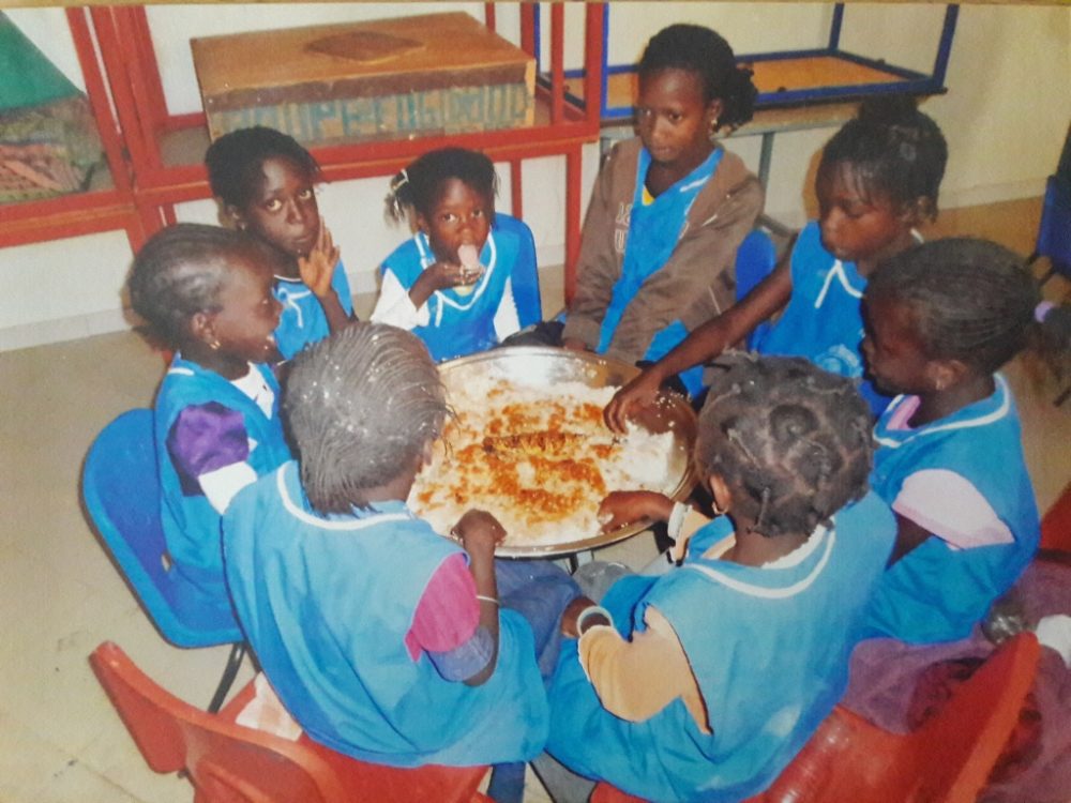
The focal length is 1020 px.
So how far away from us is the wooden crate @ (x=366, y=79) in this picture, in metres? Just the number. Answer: 2.138
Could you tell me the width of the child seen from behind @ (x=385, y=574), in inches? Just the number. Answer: 13.7
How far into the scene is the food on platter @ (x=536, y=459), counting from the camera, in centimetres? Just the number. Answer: 165.6
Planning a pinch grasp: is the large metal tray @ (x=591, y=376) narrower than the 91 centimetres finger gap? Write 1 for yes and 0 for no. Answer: 1
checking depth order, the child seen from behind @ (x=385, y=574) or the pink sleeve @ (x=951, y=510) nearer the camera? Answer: child seen from behind
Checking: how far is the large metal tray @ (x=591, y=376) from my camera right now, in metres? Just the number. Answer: 1.859
